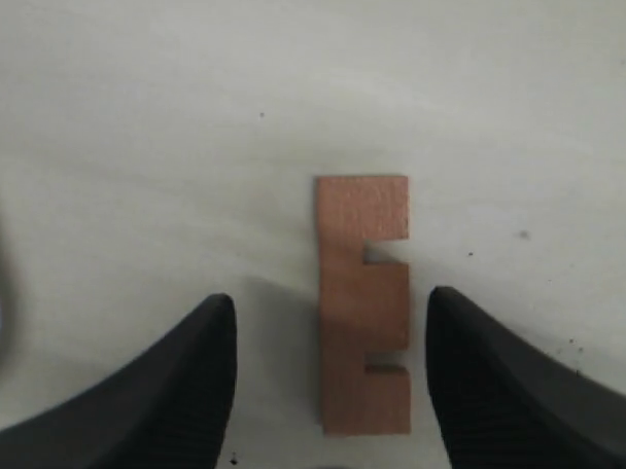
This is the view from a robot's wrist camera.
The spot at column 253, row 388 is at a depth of 6.0 in.
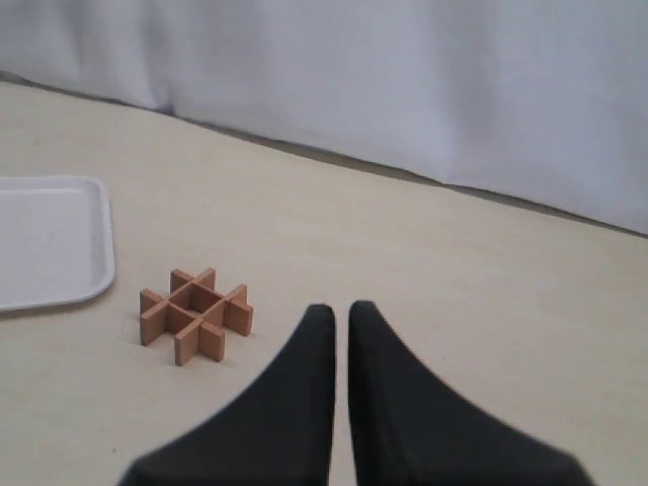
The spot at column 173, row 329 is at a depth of 14.7 in.
